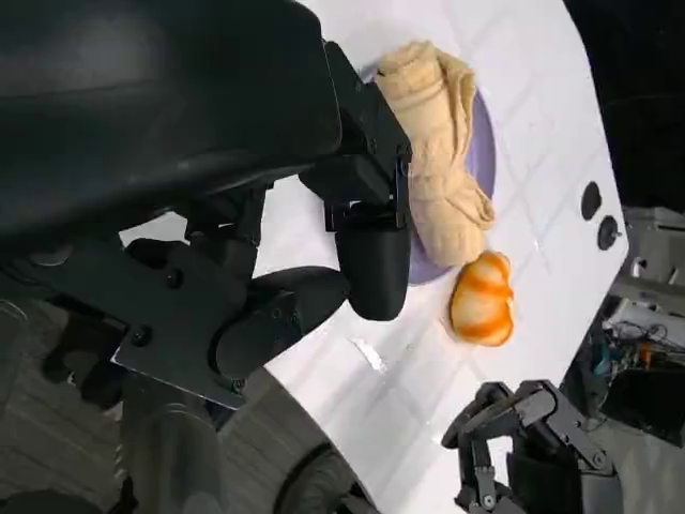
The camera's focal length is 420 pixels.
(1) I'd like to know which is nearer the camera: the towel near (x=438, y=161) or the plate near (x=482, y=149).
Solution: The towel, by the look of it.
(2) Ranking pixel (x=160, y=492) and pixel (x=572, y=438) by distance from the camera, which comes out farther?
Solution: It would be pixel (x=160, y=492).
(3) Compute the depth of pixel (x=409, y=419) in camera coordinates. [cm]
Solution: Pixel (x=409, y=419) sits about 43.9 centimetres away.
